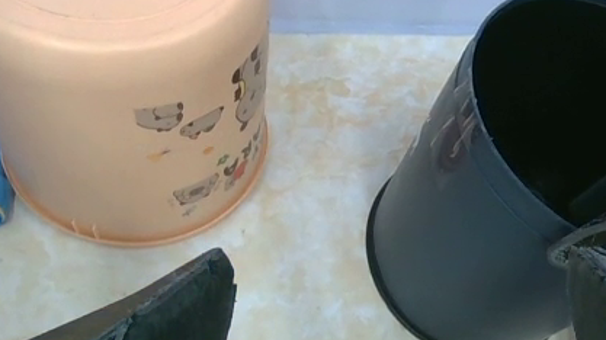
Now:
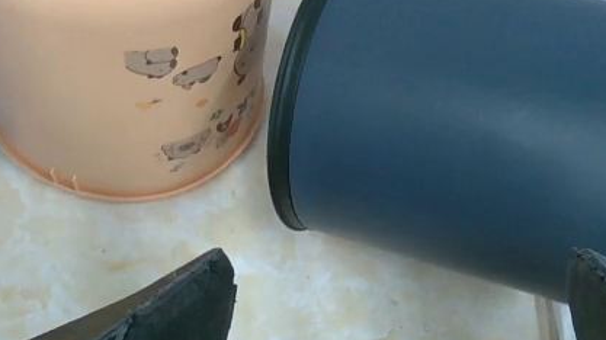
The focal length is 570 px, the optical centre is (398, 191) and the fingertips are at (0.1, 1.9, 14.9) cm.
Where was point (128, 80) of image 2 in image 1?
[139, 135]
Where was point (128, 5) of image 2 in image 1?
[136, 68]
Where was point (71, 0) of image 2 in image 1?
[85, 68]
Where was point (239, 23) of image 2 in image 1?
[237, 76]
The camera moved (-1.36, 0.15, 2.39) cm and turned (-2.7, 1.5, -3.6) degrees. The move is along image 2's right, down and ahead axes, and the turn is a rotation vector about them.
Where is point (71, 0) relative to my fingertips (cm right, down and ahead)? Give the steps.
Same point in image 1: (85, 68)
Lens distortion: small
Without the rotation = (85, 68) rotated by (2.7, -1.5, 3.6) degrees = (71, 17)
Parallax in y = 17 − 0 = 17 px
Pixels from centre = 17 − 191 = -174 px
Depth = (focal length × move down − pixels from centre × move ahead) ÷ parallax = (570 × 0.15 − (-174) × 2.39) ÷ 17 = (85.5 − (-415.86)) ÷ 17 = 501.36 ÷ 17 = 29.5 cm
Right of the camera ≈ -17.1 cm
Down from the camera ≈ -10.0 cm
From the fingertips = (right, down, depth) − fingertips = (-17.1, -10.0, 29.5) − (0.1, 1.9, 14.9) = (-17.2, -11.9, 14.6) cm
Between the fingers? no
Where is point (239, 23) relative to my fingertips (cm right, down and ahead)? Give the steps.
Same point in image 1: (237, 76)
Lens distortion: small
Without the rotation = (237, 76) rotated by (2.7, -1.5, 3.6) degrees = (227, 36)
Parallax in y = 36 − 23 = 13 px
Pixels from centre = 36 − 191 = -155 px
Depth = (focal length × move down − pixels from centre × move ahead) ÷ parallax = (570 × 0.15 − (-155) × 2.39) ÷ 13 = (85.5 − (-370.45)) ÷ 13 = 455.95 ÷ 13 = 35.1 cm
Right of the camera = (x − centre x) × depth ÷ focal length = (239 − 398) × 35.1 ÷ 570 = -9.8 cm
Down from the camera = (y − centre y) × depth ÷ focal length = (23 − 191) × 35.1 ÷ 570 = -10.3 cm
From the fingertips = (right, down, depth) − fingertips = (-9.8, -10.3, 35.1) − (0.1, 1.9, 14.9) = (-9.9, -12.2, 20.2) cm
Between the fingers? no
